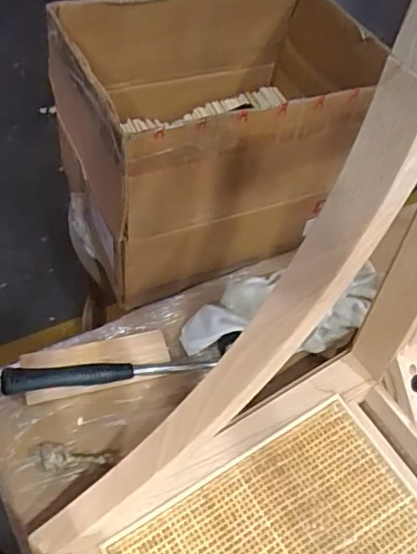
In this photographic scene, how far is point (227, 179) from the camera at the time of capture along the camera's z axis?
65.8 centimetres

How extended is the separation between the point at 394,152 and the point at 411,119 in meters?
0.023

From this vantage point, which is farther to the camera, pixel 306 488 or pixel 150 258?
pixel 150 258

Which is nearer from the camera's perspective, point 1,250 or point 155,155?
point 155,155

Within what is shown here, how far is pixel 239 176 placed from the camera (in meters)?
0.663

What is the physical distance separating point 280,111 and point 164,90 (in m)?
0.339

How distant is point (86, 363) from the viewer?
0.613 metres

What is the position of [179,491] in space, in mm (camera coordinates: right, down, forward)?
(-29, 205, 537)

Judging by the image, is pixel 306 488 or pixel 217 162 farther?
pixel 217 162

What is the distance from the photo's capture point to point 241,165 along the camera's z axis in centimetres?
65.0

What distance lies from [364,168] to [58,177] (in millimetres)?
1669

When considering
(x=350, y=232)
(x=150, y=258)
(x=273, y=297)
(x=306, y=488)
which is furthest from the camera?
(x=150, y=258)

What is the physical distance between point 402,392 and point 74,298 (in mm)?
1244

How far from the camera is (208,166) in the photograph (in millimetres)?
631

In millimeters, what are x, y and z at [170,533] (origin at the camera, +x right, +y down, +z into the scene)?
(-35, 236, 518)

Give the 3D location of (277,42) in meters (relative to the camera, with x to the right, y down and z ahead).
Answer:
(0.110, -0.374, 0.869)

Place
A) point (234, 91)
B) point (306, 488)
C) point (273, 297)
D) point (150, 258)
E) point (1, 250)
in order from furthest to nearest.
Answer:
point (1, 250), point (234, 91), point (150, 258), point (306, 488), point (273, 297)

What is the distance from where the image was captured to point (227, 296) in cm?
70.0

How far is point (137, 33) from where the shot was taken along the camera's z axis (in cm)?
76.9

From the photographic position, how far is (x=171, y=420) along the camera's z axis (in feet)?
1.599

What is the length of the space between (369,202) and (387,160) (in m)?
0.031

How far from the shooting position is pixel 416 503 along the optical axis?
1.747 feet

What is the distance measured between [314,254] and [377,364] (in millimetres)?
229
